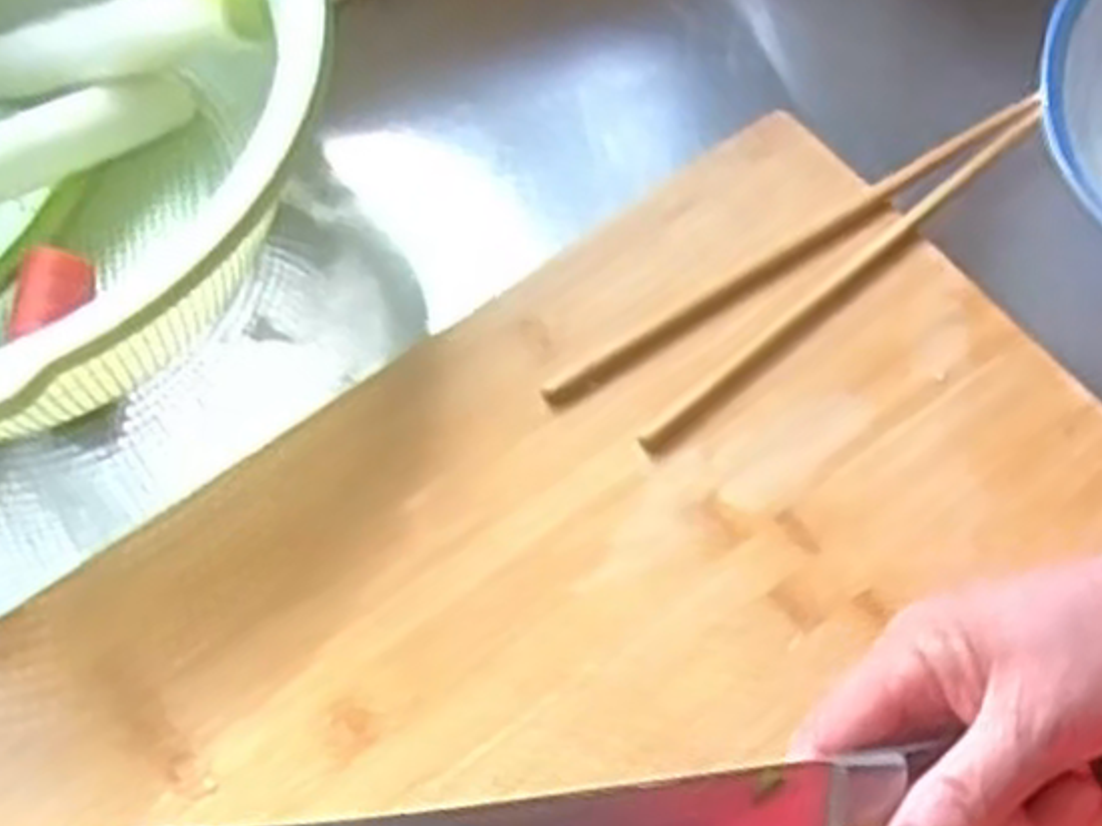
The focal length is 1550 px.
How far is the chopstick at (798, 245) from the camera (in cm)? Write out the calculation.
Edges: (545, 402), (1036, 102)
Actual size ≈ 21.6 cm
Size in pixels = √((1036 − 545)² + (402 − 102)²) = 575 px
Depth = focal length × actual size ÷ size in pixels = 1550 × 21.6 ÷ 575 = 58.2 cm
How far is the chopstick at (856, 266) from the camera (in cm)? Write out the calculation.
Edges: (644, 455), (1036, 103)
Actual size ≈ 19.6 cm
Size in pixels = √((1036 − 644)² + (455 − 103)²) = 527 px
Depth = focal length × actual size ÷ size in pixels = 1550 × 19.6 ÷ 527 = 57.6 cm
